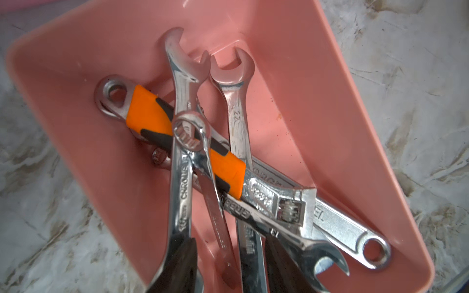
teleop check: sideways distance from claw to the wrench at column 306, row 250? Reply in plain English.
Measured sideways from the fingers, the position of the wrench at column 306, row 250 is 4.5 centimetres right.
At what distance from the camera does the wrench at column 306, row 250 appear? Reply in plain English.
From the lens, the wrench at column 306, row 250 is about 10.0 centimetres away.
